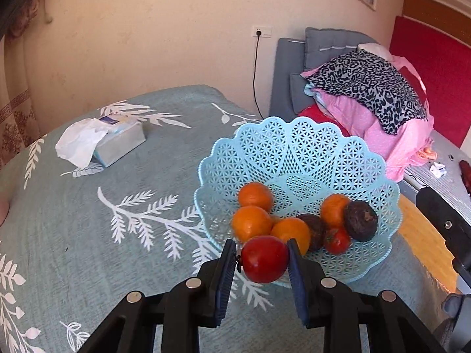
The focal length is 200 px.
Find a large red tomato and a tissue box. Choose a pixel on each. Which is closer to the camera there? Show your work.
Large red tomato: at (264, 258), depth ≈ 10.6 cm
Tissue box: at (115, 138), depth ≈ 25.1 cm
Depths: 10.6 < 25.1
Answer: large red tomato
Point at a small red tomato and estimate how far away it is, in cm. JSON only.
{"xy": [337, 240], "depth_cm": 17.7}
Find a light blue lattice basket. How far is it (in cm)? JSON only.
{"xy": [295, 147], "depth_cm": 27.3}
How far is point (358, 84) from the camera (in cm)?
107.7
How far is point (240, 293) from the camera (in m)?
0.169
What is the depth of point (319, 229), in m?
0.192
